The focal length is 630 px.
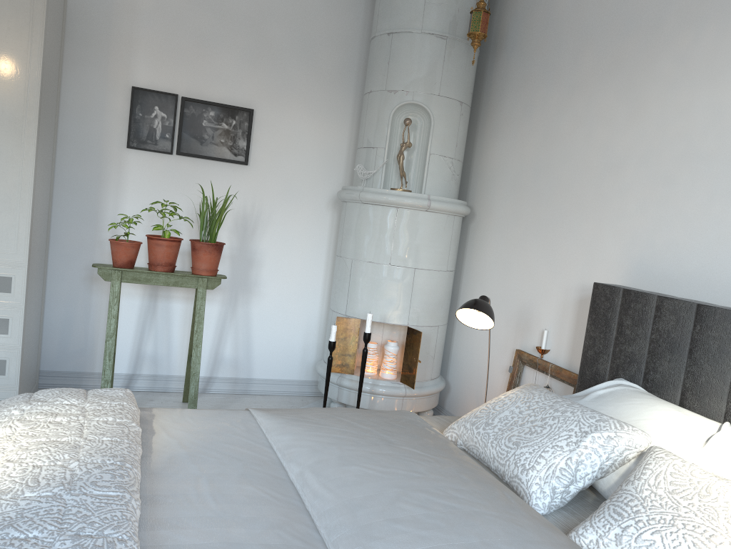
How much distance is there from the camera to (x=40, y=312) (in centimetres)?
338

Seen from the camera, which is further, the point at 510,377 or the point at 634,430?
the point at 510,377

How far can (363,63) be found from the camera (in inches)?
156

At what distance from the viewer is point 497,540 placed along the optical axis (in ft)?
3.91

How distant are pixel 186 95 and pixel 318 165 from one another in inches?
34.2

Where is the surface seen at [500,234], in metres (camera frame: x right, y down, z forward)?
(0.74, -0.28, 3.47)

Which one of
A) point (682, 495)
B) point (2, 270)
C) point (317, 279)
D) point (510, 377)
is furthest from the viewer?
point (317, 279)

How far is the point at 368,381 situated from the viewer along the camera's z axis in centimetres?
347

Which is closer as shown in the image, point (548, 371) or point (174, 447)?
point (174, 447)

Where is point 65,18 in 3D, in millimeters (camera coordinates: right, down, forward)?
(-1558, -1389, 3286)

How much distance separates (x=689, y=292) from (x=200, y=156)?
268 cm

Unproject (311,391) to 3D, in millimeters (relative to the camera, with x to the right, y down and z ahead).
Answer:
(-350, 682, 4109)

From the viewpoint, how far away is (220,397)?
3.82 meters

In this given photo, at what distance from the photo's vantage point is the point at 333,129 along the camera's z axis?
396 centimetres

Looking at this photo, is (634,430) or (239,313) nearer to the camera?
(634,430)

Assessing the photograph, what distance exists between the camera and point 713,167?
7.18ft

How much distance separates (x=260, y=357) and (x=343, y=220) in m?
1.07

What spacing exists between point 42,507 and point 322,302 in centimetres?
302

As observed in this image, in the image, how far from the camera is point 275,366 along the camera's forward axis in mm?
4056

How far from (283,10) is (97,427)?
3.00 metres

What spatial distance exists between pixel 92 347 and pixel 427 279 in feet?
6.51

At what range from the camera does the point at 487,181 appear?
3651 mm

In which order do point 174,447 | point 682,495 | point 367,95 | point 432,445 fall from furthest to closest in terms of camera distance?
point 367,95 > point 432,445 > point 174,447 > point 682,495
